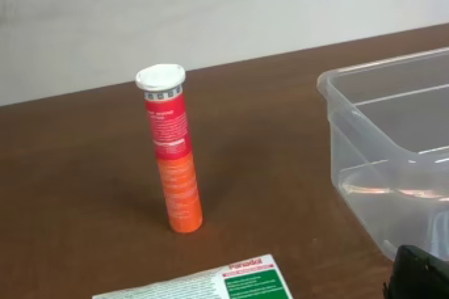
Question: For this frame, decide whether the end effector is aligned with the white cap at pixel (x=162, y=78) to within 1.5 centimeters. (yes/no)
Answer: No

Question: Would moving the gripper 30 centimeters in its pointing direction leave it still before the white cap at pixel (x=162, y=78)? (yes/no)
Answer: No

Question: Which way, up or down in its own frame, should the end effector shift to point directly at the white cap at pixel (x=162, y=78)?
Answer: Down

